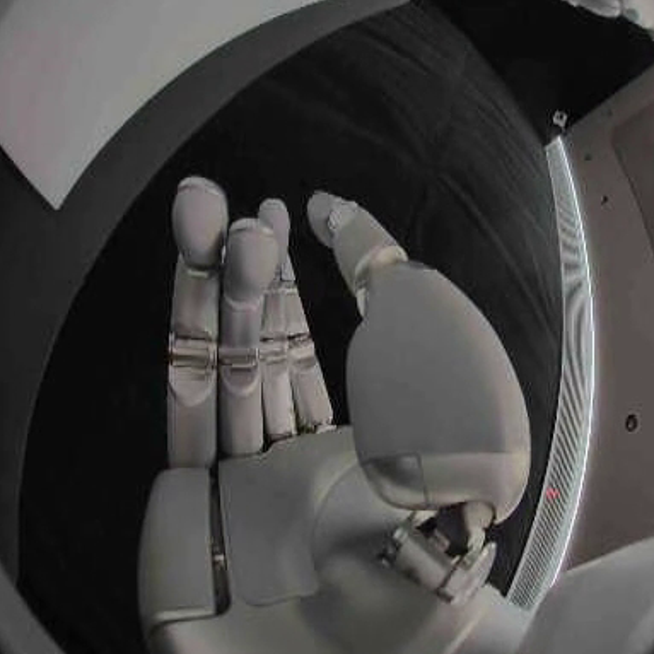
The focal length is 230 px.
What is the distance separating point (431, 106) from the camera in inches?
33.57

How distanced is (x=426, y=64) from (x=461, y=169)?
0.581 metres

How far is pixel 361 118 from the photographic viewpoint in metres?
0.725

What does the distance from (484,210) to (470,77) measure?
0.930 metres

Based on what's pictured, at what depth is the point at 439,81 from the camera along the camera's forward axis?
89.5 cm

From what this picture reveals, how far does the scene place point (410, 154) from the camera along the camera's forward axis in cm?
79.3

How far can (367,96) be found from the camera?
739 mm

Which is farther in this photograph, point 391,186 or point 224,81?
point 391,186

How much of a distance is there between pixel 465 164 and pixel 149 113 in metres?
1.256

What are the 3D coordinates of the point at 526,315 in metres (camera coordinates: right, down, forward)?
(1.138, -0.026, 1.022)

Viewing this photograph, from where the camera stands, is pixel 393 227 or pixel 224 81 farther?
pixel 393 227

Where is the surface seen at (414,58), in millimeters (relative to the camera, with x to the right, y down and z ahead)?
(468, -1149, 845)

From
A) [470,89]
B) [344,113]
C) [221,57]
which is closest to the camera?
[221,57]

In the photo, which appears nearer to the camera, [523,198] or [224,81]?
[224,81]

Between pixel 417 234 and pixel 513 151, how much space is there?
1251 millimetres

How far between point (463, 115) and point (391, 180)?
0.762 meters

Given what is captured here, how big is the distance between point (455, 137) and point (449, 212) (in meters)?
0.396

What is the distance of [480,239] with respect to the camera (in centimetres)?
90.5

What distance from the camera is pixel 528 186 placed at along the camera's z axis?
114.4cm

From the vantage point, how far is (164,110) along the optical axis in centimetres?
11.5

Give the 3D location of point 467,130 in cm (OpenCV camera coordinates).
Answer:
(77.1, -84.8, 93.2)

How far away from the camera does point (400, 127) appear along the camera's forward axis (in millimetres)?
784

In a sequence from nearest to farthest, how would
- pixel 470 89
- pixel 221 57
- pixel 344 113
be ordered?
pixel 221 57
pixel 344 113
pixel 470 89
